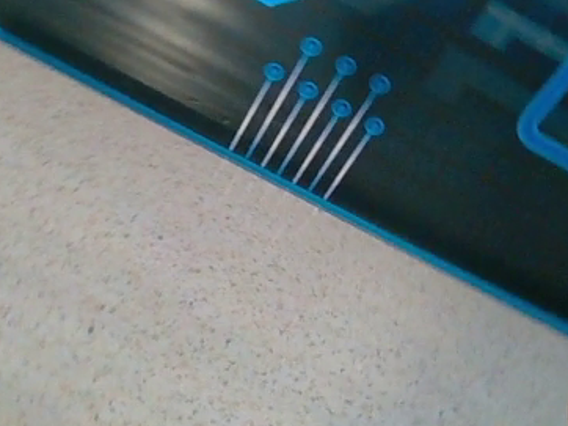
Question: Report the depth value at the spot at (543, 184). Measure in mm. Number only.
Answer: 612

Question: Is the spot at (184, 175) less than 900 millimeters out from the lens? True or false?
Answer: True.

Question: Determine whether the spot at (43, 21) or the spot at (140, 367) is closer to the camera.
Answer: spot at (140, 367)

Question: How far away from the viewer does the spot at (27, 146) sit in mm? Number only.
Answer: 465

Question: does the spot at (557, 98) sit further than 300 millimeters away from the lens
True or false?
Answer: True.

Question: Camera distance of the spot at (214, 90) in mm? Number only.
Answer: 592

